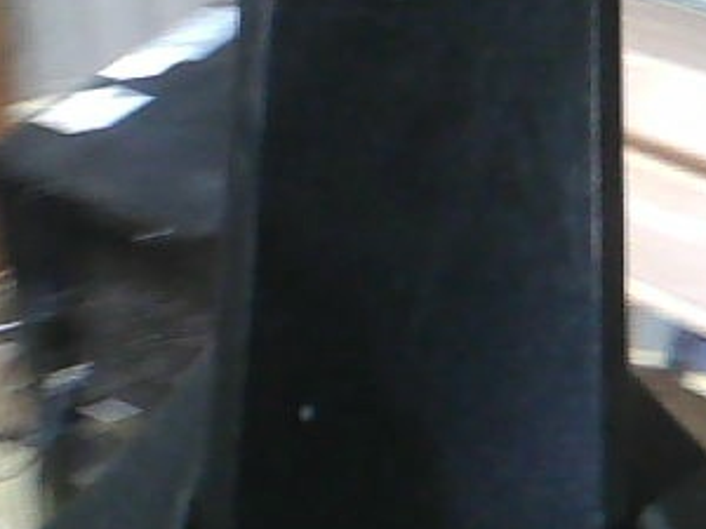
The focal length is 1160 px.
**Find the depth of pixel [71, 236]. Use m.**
~1.049m

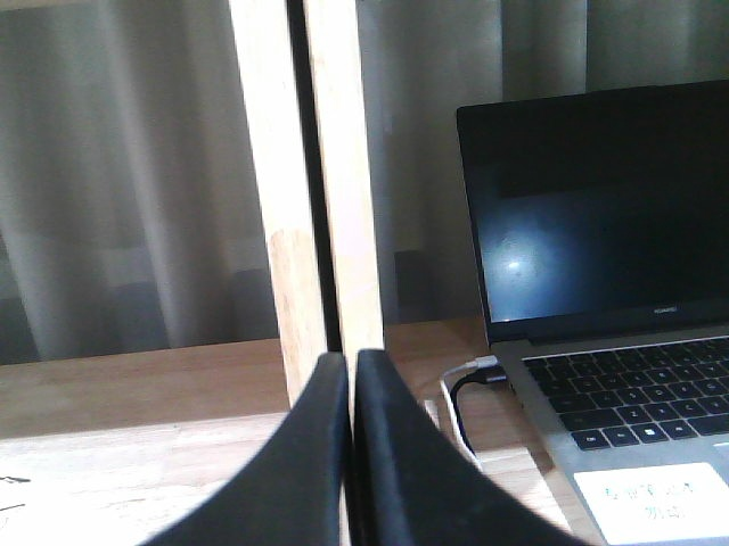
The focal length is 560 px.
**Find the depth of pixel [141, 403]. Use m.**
~0.476m

